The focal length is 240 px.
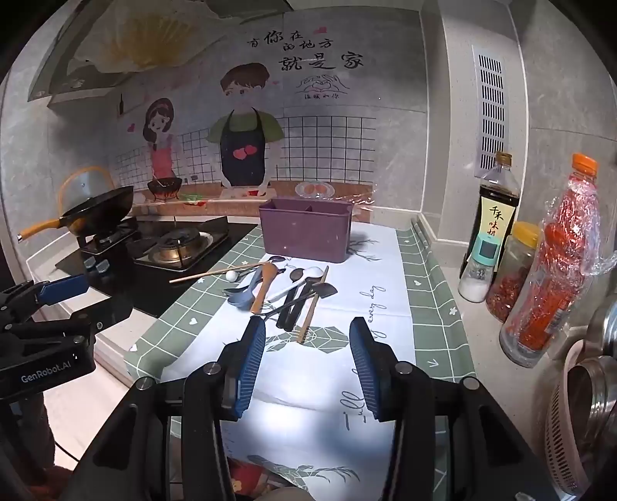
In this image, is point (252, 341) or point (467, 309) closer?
point (252, 341)

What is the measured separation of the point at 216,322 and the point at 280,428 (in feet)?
0.652

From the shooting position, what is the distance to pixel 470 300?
0.352 metres

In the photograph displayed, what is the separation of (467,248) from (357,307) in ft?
0.979

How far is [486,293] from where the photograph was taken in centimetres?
33.8

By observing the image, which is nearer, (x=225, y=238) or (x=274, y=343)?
(x=274, y=343)

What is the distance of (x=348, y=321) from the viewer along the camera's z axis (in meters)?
0.335

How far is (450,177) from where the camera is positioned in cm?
38.9

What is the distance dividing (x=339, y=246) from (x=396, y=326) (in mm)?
203

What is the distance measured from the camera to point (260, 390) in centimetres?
23.7

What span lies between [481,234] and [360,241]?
303mm

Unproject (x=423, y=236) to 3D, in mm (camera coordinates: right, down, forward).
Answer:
(276, -62, 514)

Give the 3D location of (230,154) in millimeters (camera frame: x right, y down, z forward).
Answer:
(-248, -347, 681)

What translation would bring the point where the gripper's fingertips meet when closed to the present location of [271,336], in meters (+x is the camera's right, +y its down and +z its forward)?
(-0.050, 0.065, 0.184)

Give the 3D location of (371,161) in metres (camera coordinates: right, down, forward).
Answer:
(0.176, -0.277, 0.594)

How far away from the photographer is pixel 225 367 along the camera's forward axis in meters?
0.077

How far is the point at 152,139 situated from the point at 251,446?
103.4cm

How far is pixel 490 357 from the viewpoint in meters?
0.243

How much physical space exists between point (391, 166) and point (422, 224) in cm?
18.3

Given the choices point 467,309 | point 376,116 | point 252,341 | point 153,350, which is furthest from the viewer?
point 376,116

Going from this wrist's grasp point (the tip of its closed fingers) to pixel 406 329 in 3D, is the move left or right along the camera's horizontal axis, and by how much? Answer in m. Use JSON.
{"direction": "right", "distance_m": 0.142}

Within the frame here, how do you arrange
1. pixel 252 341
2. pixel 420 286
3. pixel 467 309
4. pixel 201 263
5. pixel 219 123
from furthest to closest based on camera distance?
1. pixel 219 123
2. pixel 201 263
3. pixel 420 286
4. pixel 467 309
5. pixel 252 341

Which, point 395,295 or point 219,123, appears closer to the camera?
point 395,295

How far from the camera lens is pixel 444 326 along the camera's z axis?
0.304 m

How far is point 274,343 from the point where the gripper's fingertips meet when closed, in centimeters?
19.1

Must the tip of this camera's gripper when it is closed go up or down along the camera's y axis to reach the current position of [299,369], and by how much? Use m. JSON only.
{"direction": "down", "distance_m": 0.092}

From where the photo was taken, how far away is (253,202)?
2.407ft
